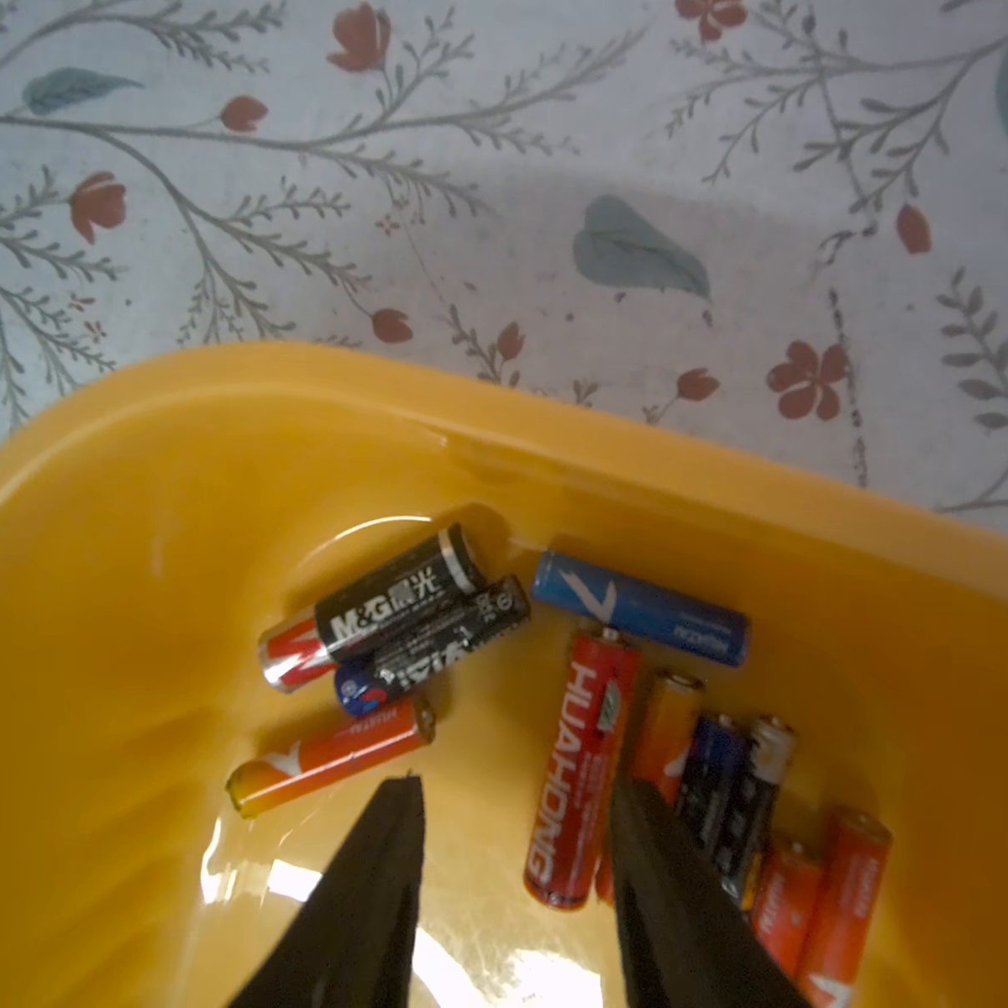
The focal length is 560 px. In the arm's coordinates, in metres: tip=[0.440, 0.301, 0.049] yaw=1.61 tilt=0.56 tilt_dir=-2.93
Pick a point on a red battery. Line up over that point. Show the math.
Red battery: at (583, 767)
Spot straight below the gripper: (532, 755)
Offset right in the image ≈ 0.011 m
Offset up in the image ≈ 0.003 m
Image right, in the arm's axes = (cos(yaw), sin(yaw)) = (cos(1.61), sin(1.61)) = (-0.039, 0.999)
Image up, in the arm's axes = (-sin(yaw), cos(yaw)) = (-0.999, -0.039)
Move = offset right · image right + offset up · image up = 0.011 · (-0.039, 0.999) + 0.003 · (-0.999, -0.039) = (-0.003, 0.011) m
New position = tip + move = (0.440, 0.301) + (-0.003, 0.011) = (0.437, 0.312) m
Distance to move = √((-0.003)² + 0.011²) = 0.011 m
Lined up already (within 0.02 m)? 0.011 < 0.02, so yes
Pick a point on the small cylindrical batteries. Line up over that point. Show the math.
Small cylindrical batteries: at (405, 601)
Spot straight below the gripper: (532, 755)
Offset right in the image ≈ -0.025 m
Offset up in the image ≈ 0.032 m
Image right, in the arm's axes = (cos(yaw), sin(yaw)) = (cos(1.61), sin(1.61)) = (-0.039, 0.999)
Image up, in the arm's axes = (-sin(yaw), cos(yaw)) = (-0.999, -0.039)
Move = offset right · image right + offset up · image up = -0.025 · (-0.039, 0.999) + 0.032 · (-0.999, -0.039) = (-0.031, -0.026) m
New position = tip + move = (0.440, 0.301) + (-0.031, -0.026) = (0.409, 0.275) m
Distance to move = √((-0.031)² + (-0.026)²) = 0.040 m
Lined up already (within 0.02 m)? 0.040 ≥ 0.02, so no
